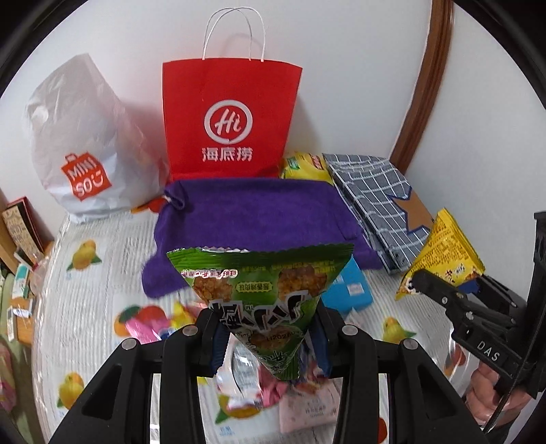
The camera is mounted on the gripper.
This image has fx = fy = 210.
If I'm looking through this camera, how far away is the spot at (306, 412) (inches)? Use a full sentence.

The distance between the lens and the spot at (306, 412) is 6.7 inches.

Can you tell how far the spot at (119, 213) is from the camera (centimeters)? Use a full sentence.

The spot at (119, 213) sits 34.6 centimeters from the camera.

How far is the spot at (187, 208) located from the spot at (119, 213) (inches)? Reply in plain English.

Straight-line distance, the spot at (187, 208) to the spot at (119, 213): 5.9 inches.

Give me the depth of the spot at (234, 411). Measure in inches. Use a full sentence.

The spot at (234, 411) appears at a camera distance of 6.9 inches.

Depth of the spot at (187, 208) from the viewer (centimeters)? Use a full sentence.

From where the picture was taken, the spot at (187, 208) is about 37.3 centimeters away.

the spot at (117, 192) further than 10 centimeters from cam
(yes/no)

Yes

